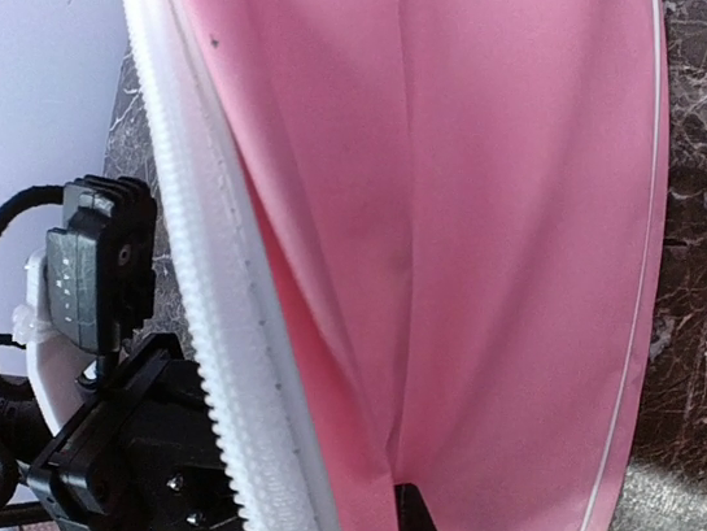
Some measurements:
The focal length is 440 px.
- Find the depth of the surface at (692, 153). In mm, please. No need to be exact.
- Roughly 112 mm
- Estimate how far the surface at (204, 239) lies from the surface at (692, 153) in the physical scene. In mm, please. No need to be exact.
- Roughly 144 mm
- What distance is the surface at (619, 256) from the camera at? In mm, please. No need to be exact.
- Roughly 125 mm
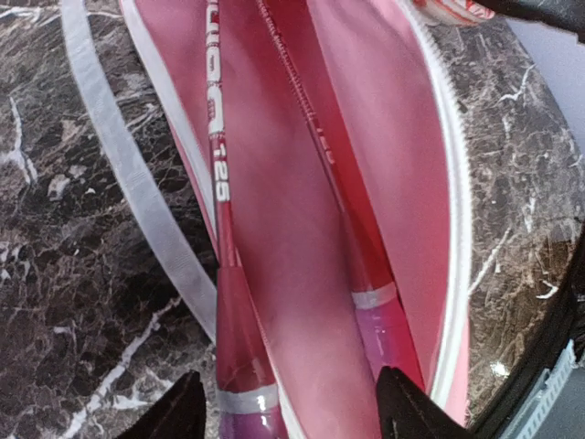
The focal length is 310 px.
- Find the depth of the surface at (363, 411). In mm, please. No need to be exact.
- Roughly 165 mm
- Estimate how far the surface at (321, 80) lies from the surface at (209, 343) in the physical scene. In mm, please. No need to be exact.
- Roughly 173 mm
- What distance is the surface at (233, 347) from the camera at? In mm, please. No need to be exact.
- Roughly 98 mm
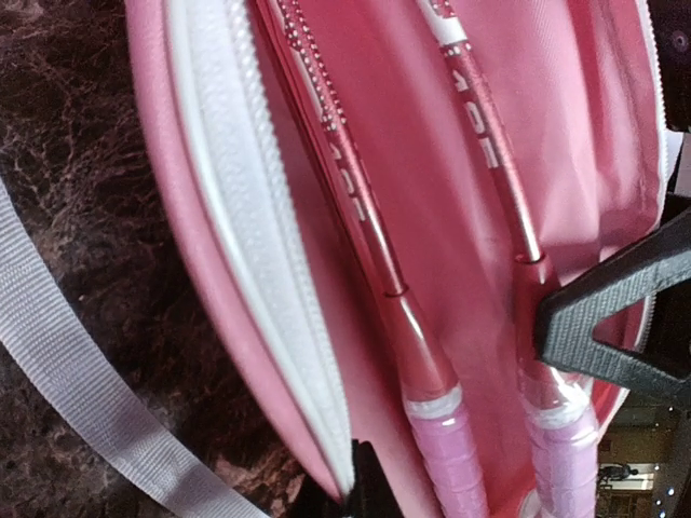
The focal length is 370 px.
- Find the depth of the surface at (94, 409). In mm, please. No need to be exact.
- Roughly 84 mm
- Estimate how far the surface at (495, 105) lies from the surface at (326, 96) in the physical scene. In mm, please. No need to be exact.
- Roughly 42 mm
- What distance is the surface at (56, 116) from the camera at? In mm, please. No need to be exact.
- Roughly 85 mm
